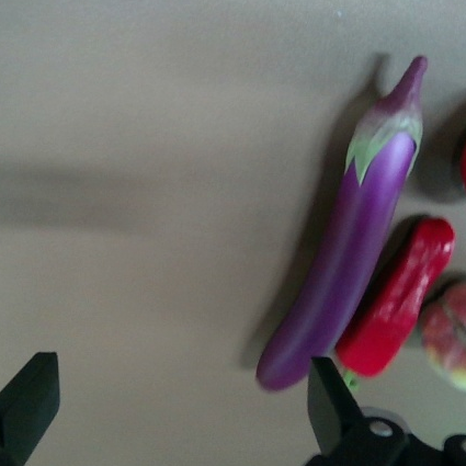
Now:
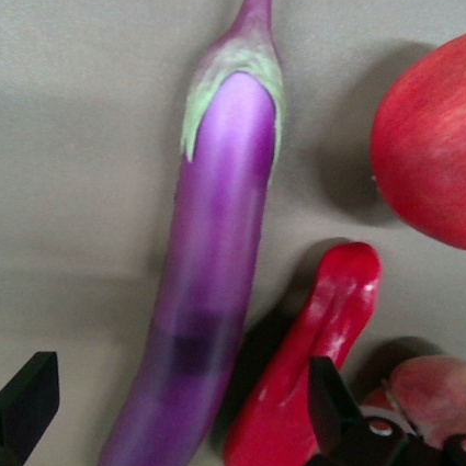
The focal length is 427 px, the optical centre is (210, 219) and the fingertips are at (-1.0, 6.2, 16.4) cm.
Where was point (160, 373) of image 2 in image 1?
[317, 303]
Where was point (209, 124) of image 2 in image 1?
[378, 163]
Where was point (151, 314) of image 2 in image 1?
[308, 267]
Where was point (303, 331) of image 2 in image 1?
[403, 272]
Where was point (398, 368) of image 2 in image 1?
[450, 291]
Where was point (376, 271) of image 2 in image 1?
[452, 238]
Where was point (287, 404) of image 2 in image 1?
[390, 317]
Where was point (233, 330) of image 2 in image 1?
[368, 275]
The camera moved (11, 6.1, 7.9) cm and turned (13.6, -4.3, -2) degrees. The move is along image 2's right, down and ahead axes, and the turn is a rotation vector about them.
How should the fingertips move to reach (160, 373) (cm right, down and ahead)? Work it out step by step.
In image 1: (317, 303)
Lens distortion: small
Corrected for the turn = (317, 303) rotated by (-13.6, 4.3, 2) degrees = (357, 424)
Parallax in x = 357 − 160 = 197 px
Pixels from centre = 357 − 210 = 147 px
Depth = (focal length × move right − pixels from centre × move ahead) / parallax = (427 × 11 − 147 × 7.9) / 197 = (4697 − 1161.3) / 197 = 3535.7 / 197 = 17.9 cm
Right of the camera = (x − centre x) × depth / focal length = (160 − 210) × 17.9 / 427 = -2.1 cm
Down from the camera = (y − centre y) × depth / focal length = (373 − 219) × 17.9 / 427 = 6.5 cm
Offset = (right, down, depth) − fingertips = (-2.1, 6.5, 17.9) − (-1.0, 6.2, 16.4) = (-1.1, 0.3, 1.5) cm
Between the fingers? no
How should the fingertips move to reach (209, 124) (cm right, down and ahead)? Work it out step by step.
In image 1: (378, 163)
Lens distortion: small
Corrected for the turn = (378, 163) rotated by (-13.6, 4.3, 2) degrees = (416, 271)
Parallax in x = 416 − 209 = 207 px
Pixels from centre = 416 − 210 = 206 px
Depth = (focal length × move right − pixels from centre × move ahead) / parallax = (427 × 11 − 206 × 7.9) / 207 = (4697 − 1627.4) / 207 = 3069.6 / 207 = 14.8 cm
Right of the camera = (x − centre x) × depth / focal length = (209 − 210) × 14.8 / 427 = 0.0 cm
Down from the camera = (y − centre y) × depth / focal length = (124 − 219) × 14.8 / 427 = -3.3 cm
Offset = (right, down, depth) − fingertips = (0.0, -3.3, 14.8) − (-1.0, 6.2, 16.4) = (1.0, -9.5, -1.6) cm
Between the fingers? no
